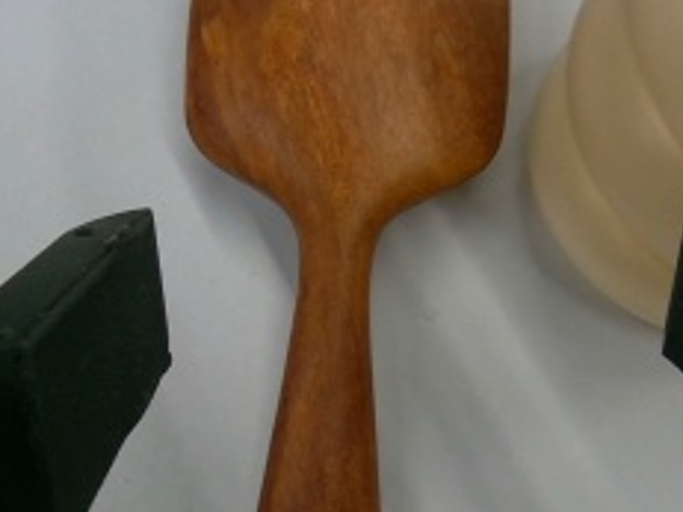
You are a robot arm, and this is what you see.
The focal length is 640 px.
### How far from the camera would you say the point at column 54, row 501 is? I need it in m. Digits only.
0.073

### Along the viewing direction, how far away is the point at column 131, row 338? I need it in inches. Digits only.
3.6

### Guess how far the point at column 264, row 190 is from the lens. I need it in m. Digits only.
0.159

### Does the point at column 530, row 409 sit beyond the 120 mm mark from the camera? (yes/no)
Yes.

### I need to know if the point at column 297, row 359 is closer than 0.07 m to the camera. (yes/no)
No.

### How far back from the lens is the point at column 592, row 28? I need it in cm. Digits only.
13.8

